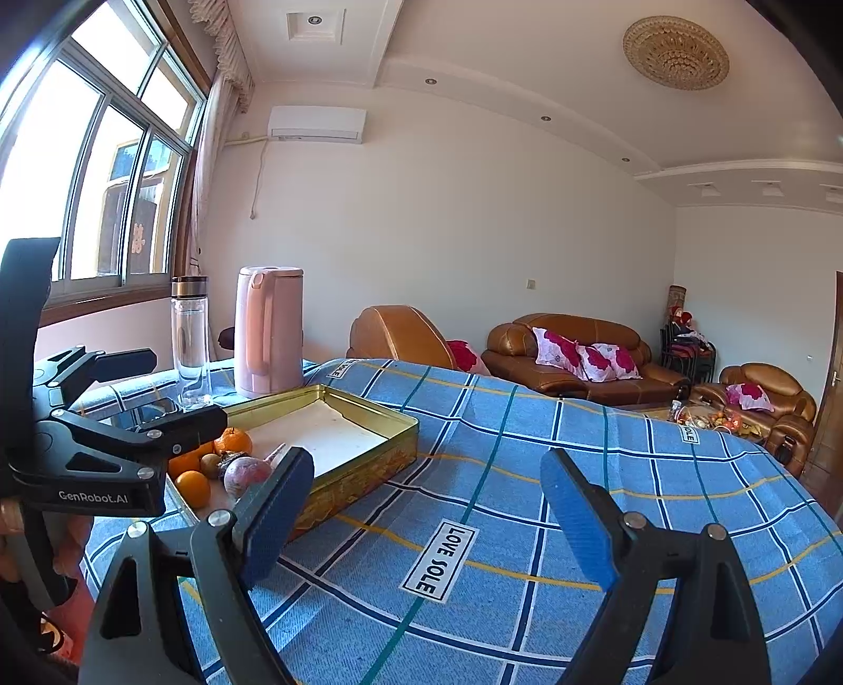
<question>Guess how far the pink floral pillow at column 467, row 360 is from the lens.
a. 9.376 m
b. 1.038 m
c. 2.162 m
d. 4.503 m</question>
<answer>c.</answer>
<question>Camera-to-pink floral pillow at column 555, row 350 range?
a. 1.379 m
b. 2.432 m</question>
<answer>b.</answer>
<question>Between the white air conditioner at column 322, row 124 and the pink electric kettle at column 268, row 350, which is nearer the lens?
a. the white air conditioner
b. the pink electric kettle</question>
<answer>b.</answer>
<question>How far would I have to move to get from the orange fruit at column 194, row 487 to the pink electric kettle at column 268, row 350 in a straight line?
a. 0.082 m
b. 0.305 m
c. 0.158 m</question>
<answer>b.</answer>
